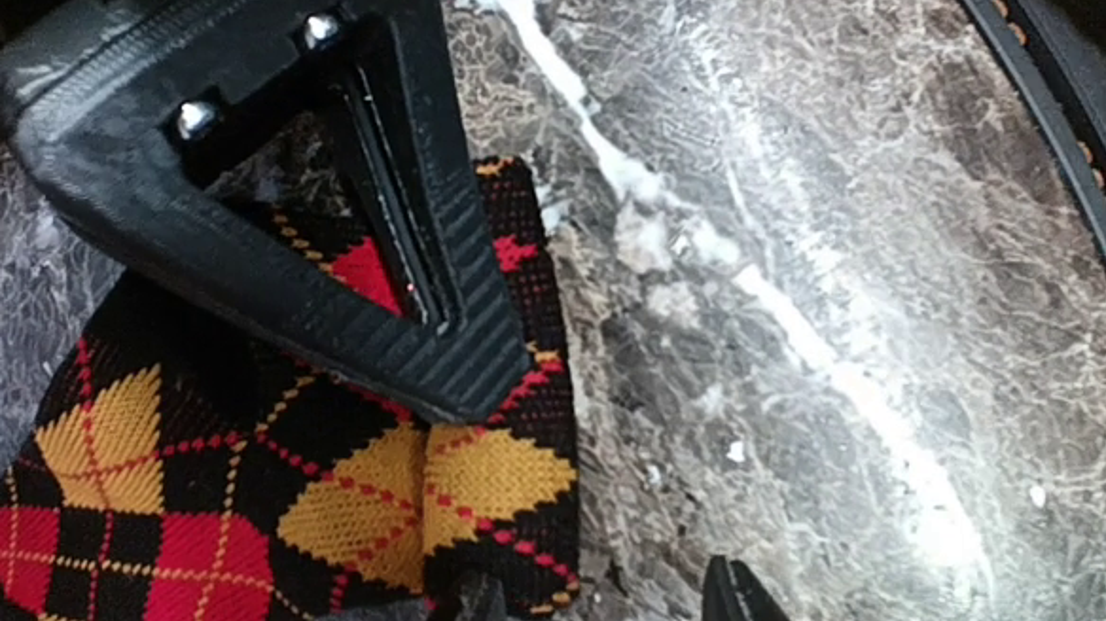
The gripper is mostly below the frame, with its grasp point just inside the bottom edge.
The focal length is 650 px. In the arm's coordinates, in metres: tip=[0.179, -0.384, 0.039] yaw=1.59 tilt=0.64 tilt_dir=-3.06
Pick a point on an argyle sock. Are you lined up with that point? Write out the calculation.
Argyle sock: pixel (209, 496)
Where the gripper would land if lowered straight down: (611, 556)
Error right in the image ~ -0.083 m
Error up in the image ~ 0.009 m
Image right, in the arm's axes = (cos(yaw), sin(yaw)) = (cos(1.59), sin(1.59)) = (-0.019, 1.000)
Image up, in the arm's axes = (-sin(yaw), cos(yaw)) = (-1.000, -0.019)
Move = error right * image right + error up * image up = -0.083 * (-0.019, 1.000) + 0.009 * (-1.000, -0.019) = (-0.007, -0.083) m
Goal = tip + move = (0.179, -0.384) + (-0.007, -0.083) = (0.172, -0.467) m
Distance to move = sqrt((-0.007)**2 + (-0.083)**2) = 0.083 m
Lined up (within 0.02 m)? 0.083 >= 0.02, so no
